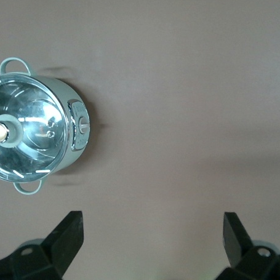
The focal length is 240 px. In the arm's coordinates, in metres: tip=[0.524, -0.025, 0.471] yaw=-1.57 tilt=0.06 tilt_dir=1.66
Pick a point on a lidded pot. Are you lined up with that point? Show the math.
Lidded pot: at (21, 128)
Going straight down, the gripper lands at: (175, 141)
Error right in the image ≈ -0.313 m
Error up in the image ≈ 0.050 m
Image right, in the arm's axes = (cos(yaw), sin(yaw)) = (cos(-1.57), sin(-1.57)) = (0.001, -1.000)
Image up, in the arm's axes = (-sin(yaw), cos(yaw)) = (1.000, 0.001)
Move = error right · image right + error up · image up = -0.313 · (0.001, -1.000) + 0.050 · (1.000, 0.001) = (0.050, 0.313) m
Target = tip + move = (0.524, -0.025) + (0.050, 0.313) = (0.574, 0.288) m
Length of the move = √(0.050² + 0.313²) = 0.317 m
Lined up (within 0.02 m)? 0.317 ≥ 0.02, so no
